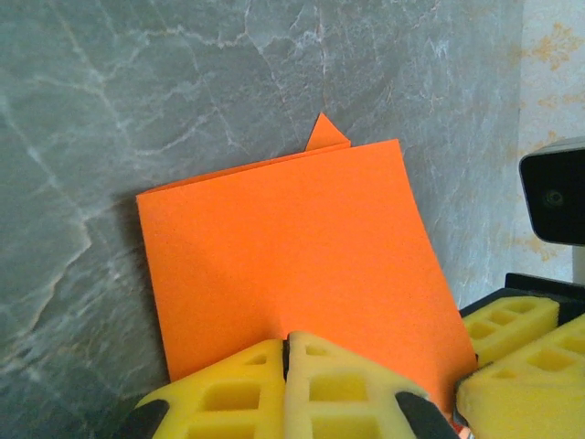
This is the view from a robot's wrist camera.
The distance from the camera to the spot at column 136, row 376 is 6.9 cm.
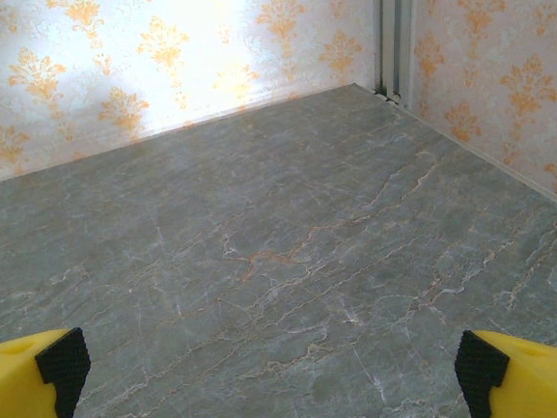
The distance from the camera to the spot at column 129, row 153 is 43.6 cm.
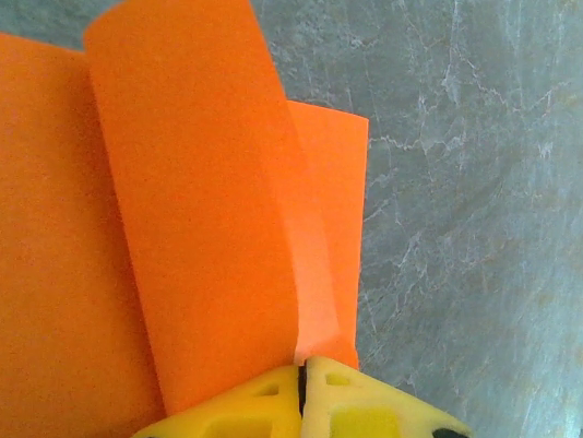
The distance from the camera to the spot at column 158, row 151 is 6.1 cm.
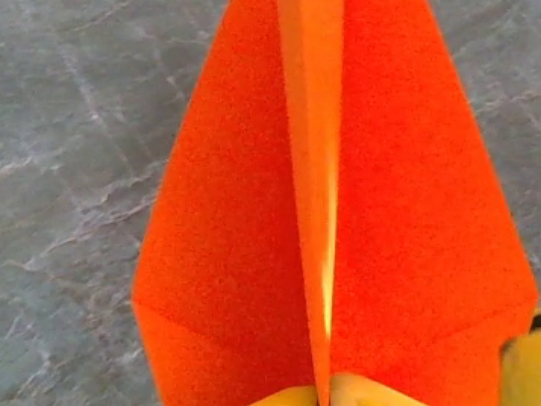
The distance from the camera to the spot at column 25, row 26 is 14.9 cm.
